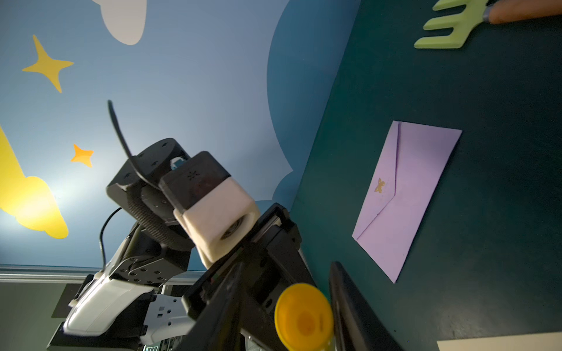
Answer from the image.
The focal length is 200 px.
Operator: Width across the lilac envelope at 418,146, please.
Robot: Maybe 10.1cm.
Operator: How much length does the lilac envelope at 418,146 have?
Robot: Approximately 21.9cm.
